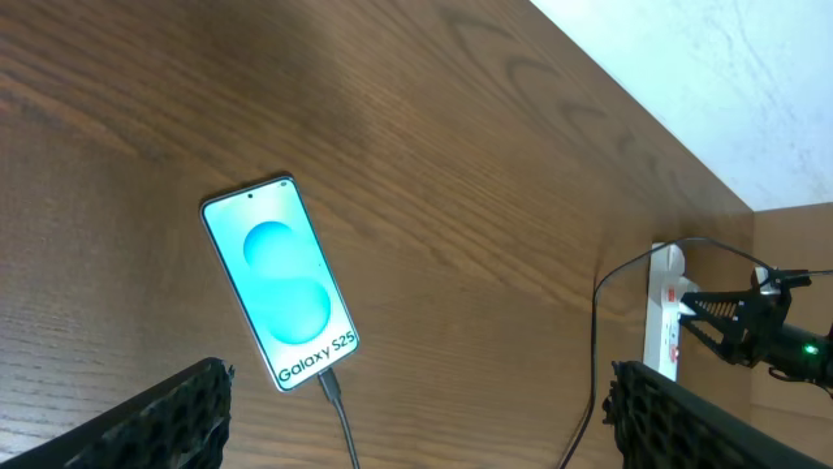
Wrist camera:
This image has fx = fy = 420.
> Give the distance from the end effector fingertips to the phone near (255, 219).
9.3 inches from the fingertips.
